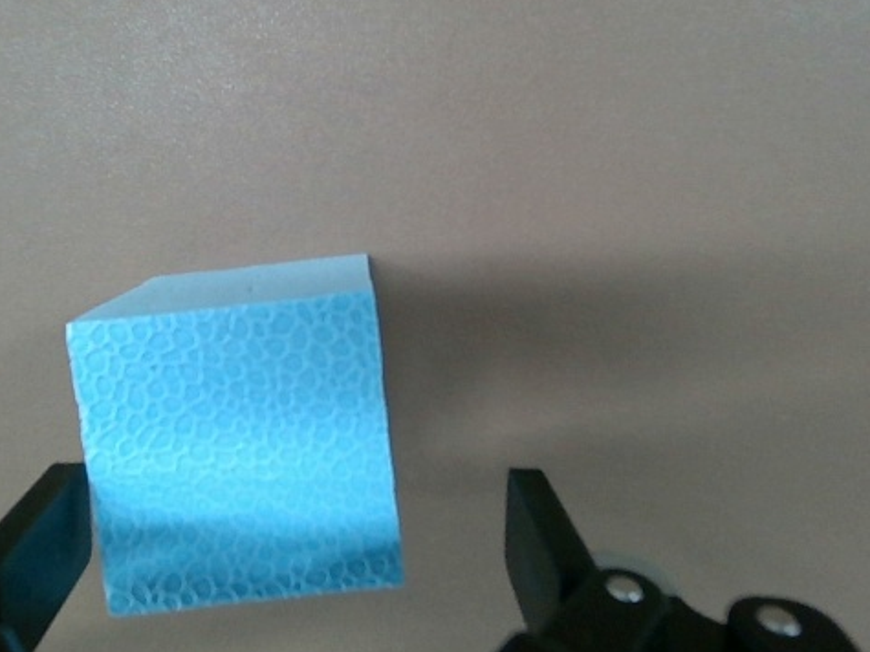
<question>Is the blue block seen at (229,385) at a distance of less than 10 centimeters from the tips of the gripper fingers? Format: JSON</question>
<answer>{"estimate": true}</answer>
